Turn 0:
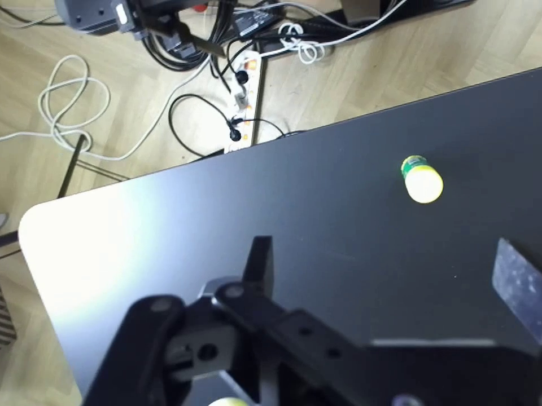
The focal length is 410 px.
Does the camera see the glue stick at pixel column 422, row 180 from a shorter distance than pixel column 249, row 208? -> yes
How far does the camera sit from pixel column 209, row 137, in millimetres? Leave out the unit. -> 1320
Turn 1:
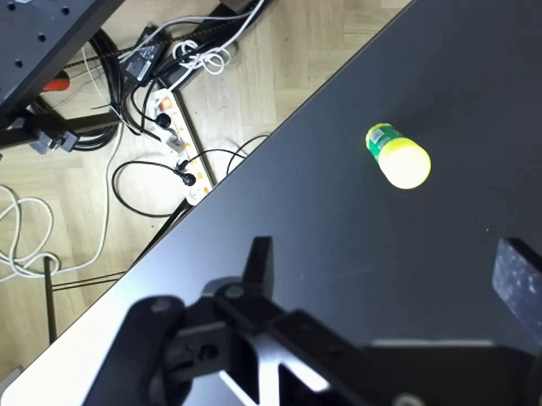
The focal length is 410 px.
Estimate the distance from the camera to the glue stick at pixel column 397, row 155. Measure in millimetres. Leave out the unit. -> 272
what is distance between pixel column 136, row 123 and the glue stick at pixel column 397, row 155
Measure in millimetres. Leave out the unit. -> 1002
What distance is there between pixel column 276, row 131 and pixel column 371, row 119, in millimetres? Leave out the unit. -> 89
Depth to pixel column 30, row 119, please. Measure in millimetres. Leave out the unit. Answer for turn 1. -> 438
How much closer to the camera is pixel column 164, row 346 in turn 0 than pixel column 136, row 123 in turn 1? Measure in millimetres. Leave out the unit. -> 1057
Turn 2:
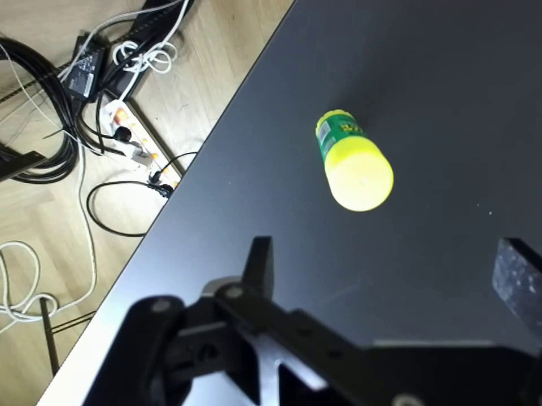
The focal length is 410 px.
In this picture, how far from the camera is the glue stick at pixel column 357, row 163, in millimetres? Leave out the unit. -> 193
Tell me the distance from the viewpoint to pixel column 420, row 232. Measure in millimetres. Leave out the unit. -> 327
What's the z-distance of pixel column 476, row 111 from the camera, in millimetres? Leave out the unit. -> 290
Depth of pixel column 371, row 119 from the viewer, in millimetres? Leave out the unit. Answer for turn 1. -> 376
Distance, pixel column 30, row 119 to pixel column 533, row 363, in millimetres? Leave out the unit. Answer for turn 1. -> 477
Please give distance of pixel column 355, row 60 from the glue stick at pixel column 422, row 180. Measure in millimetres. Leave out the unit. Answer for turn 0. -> 893
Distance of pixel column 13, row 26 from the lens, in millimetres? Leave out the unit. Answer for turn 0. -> 1412
